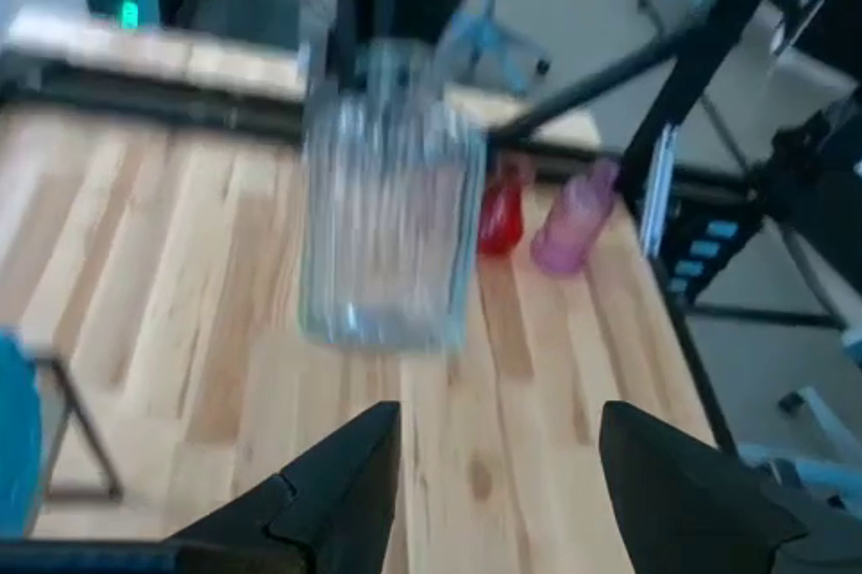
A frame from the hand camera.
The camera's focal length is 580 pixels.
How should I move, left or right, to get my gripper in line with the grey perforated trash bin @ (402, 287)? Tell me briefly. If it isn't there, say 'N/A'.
N/A
Can the camera see the vase right now? Write 1 for yes and 0 for no.
1
